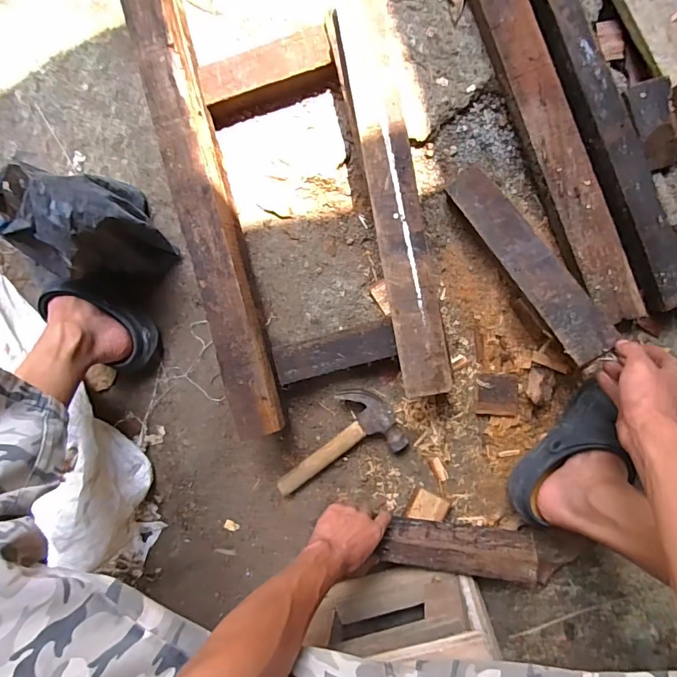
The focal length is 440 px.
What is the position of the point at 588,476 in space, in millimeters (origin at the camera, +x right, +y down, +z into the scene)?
(312, 172, 554)

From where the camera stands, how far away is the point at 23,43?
2.458 ft

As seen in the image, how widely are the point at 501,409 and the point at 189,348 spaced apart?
50.5 centimetres

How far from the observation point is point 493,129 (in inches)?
26.97

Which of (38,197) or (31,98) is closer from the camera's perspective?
(38,197)

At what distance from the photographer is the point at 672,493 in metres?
0.362

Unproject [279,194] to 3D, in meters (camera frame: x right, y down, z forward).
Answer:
(-0.094, -0.231, 0.712)

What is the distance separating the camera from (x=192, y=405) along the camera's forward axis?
0.734 metres

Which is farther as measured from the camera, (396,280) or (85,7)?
(85,7)

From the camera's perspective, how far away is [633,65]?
645mm

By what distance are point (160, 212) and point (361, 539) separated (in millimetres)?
594

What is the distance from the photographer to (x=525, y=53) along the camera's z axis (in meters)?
0.615

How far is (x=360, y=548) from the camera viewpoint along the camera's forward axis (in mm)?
568

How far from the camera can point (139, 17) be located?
61.6 centimetres

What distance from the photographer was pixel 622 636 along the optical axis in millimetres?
670

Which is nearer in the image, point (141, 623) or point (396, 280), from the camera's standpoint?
point (141, 623)

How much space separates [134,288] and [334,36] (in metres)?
0.475

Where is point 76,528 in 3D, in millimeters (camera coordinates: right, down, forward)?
(-381, 277, 647)

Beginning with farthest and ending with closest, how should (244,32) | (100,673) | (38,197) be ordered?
(244,32) > (38,197) > (100,673)

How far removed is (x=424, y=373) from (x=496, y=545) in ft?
0.872

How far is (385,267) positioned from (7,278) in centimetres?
64.3

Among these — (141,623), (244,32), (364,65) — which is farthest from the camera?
(244,32)

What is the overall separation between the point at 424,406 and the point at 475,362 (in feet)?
0.338
